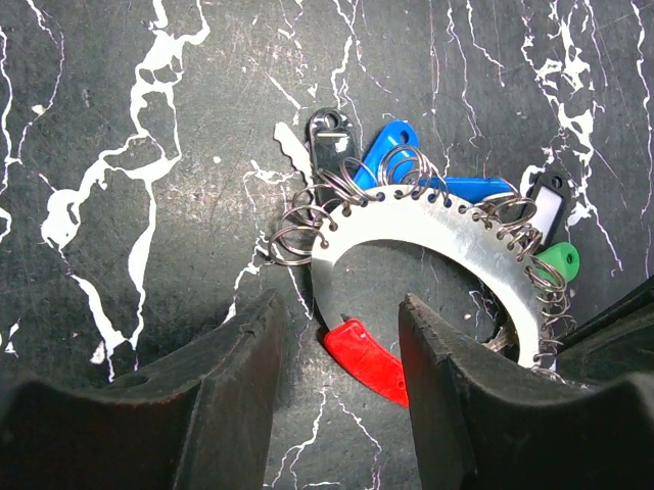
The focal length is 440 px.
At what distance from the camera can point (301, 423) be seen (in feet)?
0.600

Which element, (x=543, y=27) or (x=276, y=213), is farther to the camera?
(x=543, y=27)

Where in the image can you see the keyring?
[402,213]

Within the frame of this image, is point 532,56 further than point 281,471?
Yes

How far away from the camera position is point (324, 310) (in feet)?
0.609

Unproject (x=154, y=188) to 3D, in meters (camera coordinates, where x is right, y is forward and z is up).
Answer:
(-0.064, 0.168, 0.021)

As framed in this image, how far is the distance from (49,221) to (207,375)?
0.112m

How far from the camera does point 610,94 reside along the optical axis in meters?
0.256

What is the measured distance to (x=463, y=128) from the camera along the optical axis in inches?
8.57

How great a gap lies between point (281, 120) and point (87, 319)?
106mm

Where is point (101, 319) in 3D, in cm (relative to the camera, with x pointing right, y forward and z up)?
(-8.0, 16.0, -2.6)

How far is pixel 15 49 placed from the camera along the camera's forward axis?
0.155 metres

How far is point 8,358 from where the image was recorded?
0.150 m

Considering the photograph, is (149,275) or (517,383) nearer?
(517,383)

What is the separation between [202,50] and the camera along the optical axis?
17.6 centimetres

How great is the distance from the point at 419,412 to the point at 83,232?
129 millimetres

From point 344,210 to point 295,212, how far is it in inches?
0.81

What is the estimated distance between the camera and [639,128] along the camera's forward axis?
10.39 inches
